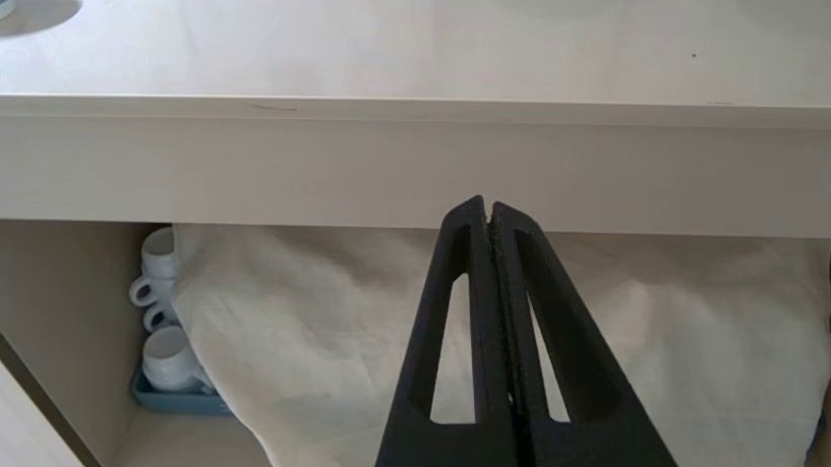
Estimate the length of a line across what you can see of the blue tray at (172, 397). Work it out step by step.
Actual span ~ 11.1 cm
Endpoints: (130, 383), (219, 414)
Span in pixels = sqrt((219 - 130)**2 + (414 - 383)**2) = 94 px
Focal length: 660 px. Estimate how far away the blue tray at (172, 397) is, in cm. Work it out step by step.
Distance = focal length * actual span / span in pixels = 660 * 11.1 / 94 = 77.9 cm
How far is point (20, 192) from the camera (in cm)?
45.8
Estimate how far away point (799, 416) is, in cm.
69.5
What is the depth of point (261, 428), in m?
0.708
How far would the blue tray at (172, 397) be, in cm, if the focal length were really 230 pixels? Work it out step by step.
Distance = focal length * actual span / span in pixels = 230 * 11.1 / 94 = 27.2 cm
